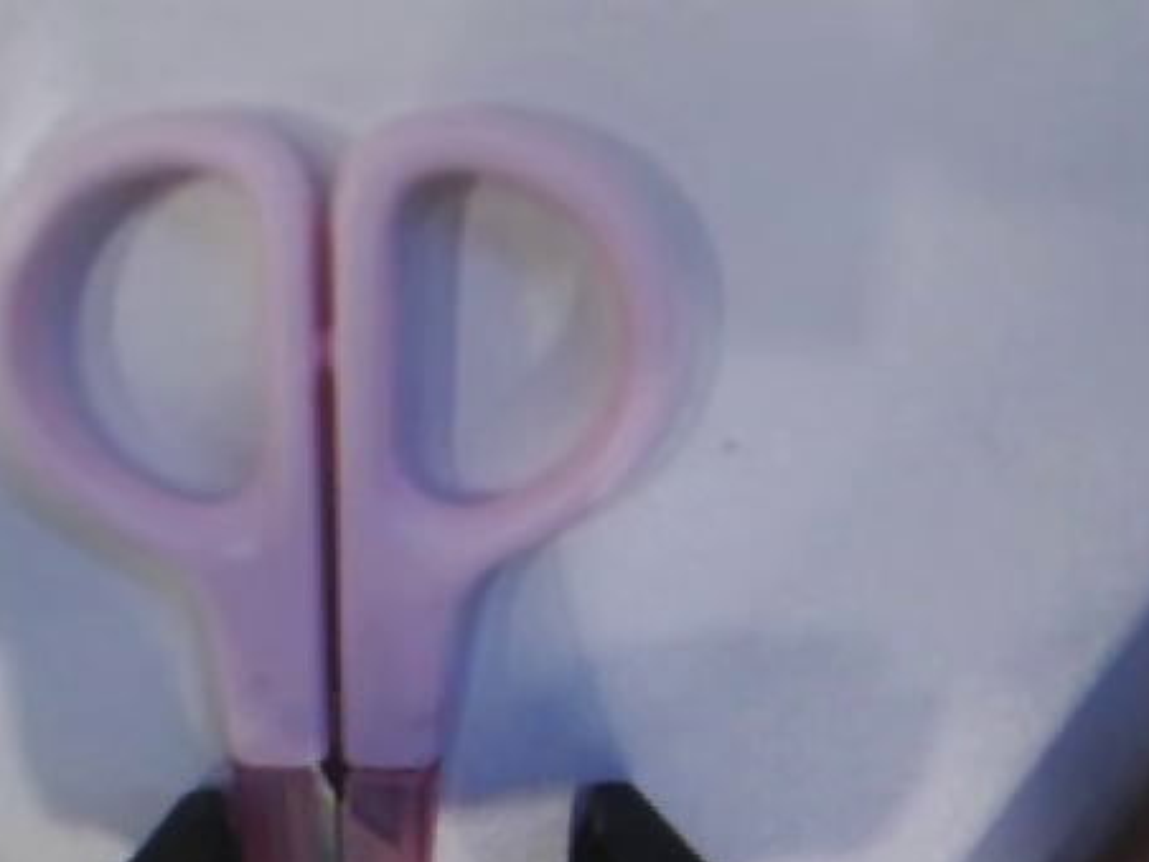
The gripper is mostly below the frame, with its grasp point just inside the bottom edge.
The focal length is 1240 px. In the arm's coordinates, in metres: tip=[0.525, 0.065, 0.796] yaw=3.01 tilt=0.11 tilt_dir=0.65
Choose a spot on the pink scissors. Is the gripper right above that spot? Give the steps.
Pink scissors: pixel (341, 639)
Going straight down, the gripper lands at: (397, 824)
Offset right in the image ~ -0.005 m
Offset up in the image ~ 0.023 m
Image right, in the arm's axes = (cos(yaw), sin(yaw)) = (cos(3.01), sin(3.01)) = (-0.991, 0.131)
Image up, in the arm's axes = (-sin(yaw), cos(yaw)) = (-0.131, -0.991)
Move = offset right * image right + offset up * image up = -0.005 * (-0.991, 0.131) + 0.023 * (-0.131, -0.991) = (0.002, -0.023) m
Goal = tip + move = (0.525, 0.065) + (0.002, -0.023) = (0.527, 0.042) m
Length of the move = sqrt(0.002**2 + (-0.023)**2) = 0.023 m
Lined up (within 0.02 m)? 0.023 >= 0.02, so no
